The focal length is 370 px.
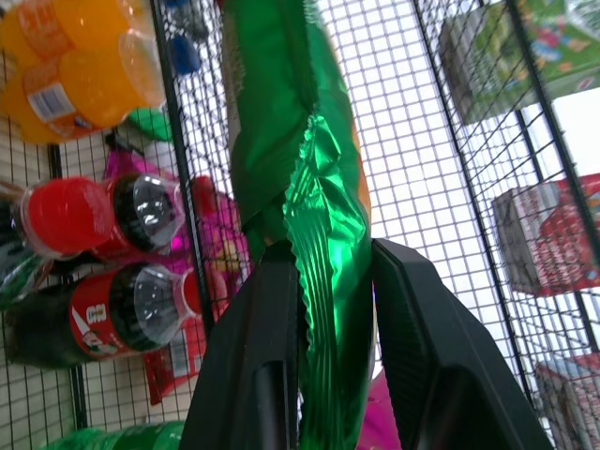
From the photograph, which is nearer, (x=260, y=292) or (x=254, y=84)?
(x=260, y=292)

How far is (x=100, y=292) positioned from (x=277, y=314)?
204 millimetres

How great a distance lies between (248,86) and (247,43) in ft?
0.05

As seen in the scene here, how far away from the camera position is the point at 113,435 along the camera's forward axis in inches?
9.29

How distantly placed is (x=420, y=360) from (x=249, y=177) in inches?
2.42

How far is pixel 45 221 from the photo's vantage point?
165 millimetres

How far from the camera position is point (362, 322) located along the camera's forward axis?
8.2cm

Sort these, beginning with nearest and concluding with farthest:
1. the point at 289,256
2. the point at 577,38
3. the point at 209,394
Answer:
the point at 209,394, the point at 289,256, the point at 577,38

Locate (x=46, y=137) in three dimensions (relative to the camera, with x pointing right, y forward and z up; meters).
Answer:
(-0.204, 0.298, 0.072)

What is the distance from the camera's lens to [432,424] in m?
0.07

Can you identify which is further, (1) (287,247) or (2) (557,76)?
(2) (557,76)

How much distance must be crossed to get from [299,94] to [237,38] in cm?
3.4

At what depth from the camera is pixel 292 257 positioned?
0.08 m

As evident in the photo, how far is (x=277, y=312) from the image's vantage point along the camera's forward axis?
66mm

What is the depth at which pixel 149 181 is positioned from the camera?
265mm

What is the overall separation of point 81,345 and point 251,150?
0.21m

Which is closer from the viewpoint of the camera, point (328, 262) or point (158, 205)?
point (328, 262)

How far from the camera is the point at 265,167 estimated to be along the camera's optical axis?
9.6 cm

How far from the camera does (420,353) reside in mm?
63

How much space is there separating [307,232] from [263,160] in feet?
0.09

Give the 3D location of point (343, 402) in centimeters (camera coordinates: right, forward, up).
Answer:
(1.0, 7.9, -3.8)

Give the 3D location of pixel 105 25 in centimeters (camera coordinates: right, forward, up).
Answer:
(-14.2, 27.1, 14.8)

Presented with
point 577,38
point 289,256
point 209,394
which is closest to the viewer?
point 209,394
